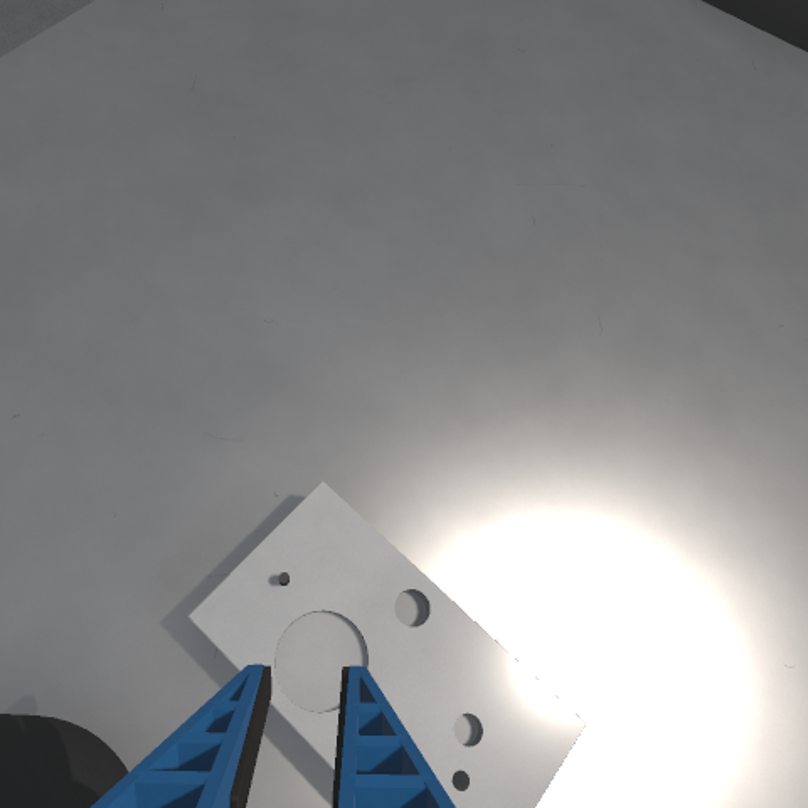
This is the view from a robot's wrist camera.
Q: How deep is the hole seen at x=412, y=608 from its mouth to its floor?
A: 0.3 inches
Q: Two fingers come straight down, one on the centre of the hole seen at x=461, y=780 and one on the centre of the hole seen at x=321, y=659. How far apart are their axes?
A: 2.8 inches
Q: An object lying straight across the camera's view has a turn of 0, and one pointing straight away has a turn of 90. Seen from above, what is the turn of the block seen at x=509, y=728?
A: 40 degrees
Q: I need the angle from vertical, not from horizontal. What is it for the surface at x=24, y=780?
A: 2 degrees
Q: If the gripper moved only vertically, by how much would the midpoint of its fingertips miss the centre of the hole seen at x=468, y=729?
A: 2.8 inches
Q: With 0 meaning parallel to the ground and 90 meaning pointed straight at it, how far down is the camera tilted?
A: 63 degrees
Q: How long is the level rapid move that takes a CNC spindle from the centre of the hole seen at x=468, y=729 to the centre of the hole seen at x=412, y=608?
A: 2.0 inches
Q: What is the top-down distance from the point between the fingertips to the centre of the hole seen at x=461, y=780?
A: 2.9 inches
